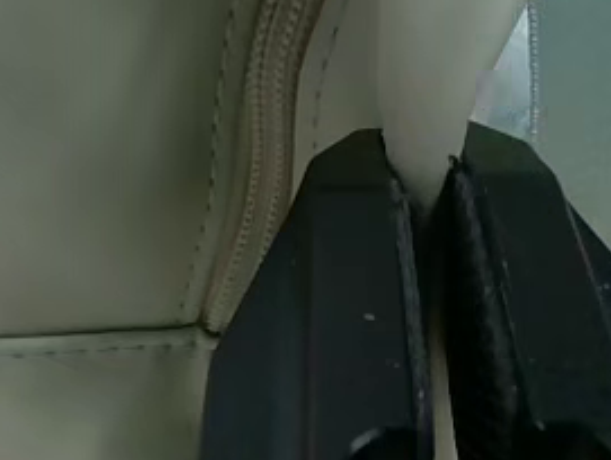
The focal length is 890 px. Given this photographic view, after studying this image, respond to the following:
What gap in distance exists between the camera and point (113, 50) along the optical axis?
0.099 metres

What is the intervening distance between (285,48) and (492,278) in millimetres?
45

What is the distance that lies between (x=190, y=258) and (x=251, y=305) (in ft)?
0.152

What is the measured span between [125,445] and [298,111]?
2.12 inches

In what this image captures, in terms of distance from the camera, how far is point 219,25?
0.102 m

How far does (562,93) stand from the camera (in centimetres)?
11.6

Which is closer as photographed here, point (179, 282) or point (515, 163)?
point (515, 163)

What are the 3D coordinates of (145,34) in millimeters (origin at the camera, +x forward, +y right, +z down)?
(99, -18, -22)

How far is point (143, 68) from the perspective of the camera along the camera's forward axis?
10.1 cm

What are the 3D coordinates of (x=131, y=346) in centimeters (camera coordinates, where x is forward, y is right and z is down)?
(11.9, -2.2, 1.5)

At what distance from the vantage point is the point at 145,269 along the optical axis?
0.376 ft

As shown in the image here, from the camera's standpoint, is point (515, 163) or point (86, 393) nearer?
point (515, 163)

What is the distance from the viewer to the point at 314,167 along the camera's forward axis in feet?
0.269

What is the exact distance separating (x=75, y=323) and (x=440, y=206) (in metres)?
0.057

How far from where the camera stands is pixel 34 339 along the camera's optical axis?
0.118m

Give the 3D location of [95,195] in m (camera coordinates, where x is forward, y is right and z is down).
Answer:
(0.108, -0.025, -0.005)

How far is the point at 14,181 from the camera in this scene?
0.107 m

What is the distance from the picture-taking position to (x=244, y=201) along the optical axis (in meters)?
0.111
